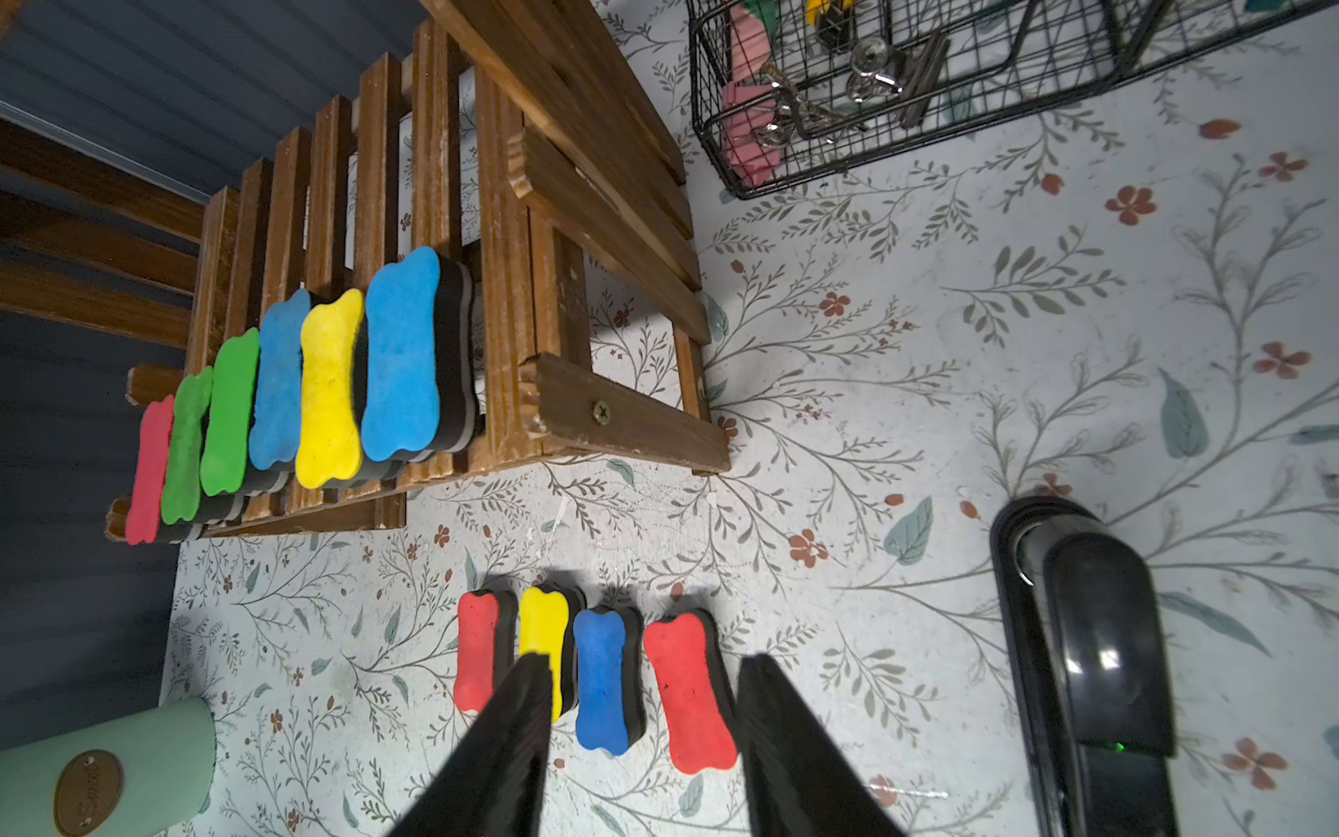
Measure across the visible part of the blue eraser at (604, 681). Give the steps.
True size ≈ 3.6 cm
Endpoints: (579, 682), (639, 680)
Size in the image = √((639 − 579)² + (682 − 680)²) = 60 px
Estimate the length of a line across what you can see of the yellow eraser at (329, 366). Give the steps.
True size ≈ 6.7 cm
Endpoints: (328, 481), (330, 303)
Size in the image = √((330 − 328)² + (481 − 303)²) = 178 px
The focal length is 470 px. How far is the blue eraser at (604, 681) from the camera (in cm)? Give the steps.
Distance = focal length × true size / size in the image = 470 × 3.6 / 60 = 28.2 cm
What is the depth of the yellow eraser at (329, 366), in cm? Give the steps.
Distance = focal length × true size / size in the image = 470 × 6.7 / 178 = 17.7 cm
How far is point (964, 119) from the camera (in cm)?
25.2
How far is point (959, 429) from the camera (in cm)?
23.4
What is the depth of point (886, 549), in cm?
23.9
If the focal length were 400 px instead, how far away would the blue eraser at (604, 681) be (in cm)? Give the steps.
Distance = focal length × true size / size in the image = 400 × 3.6 / 60 = 24.0 cm
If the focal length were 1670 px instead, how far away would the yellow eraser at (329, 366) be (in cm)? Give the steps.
Distance = focal length × true size / size in the image = 1670 × 6.7 / 178 = 62.9 cm
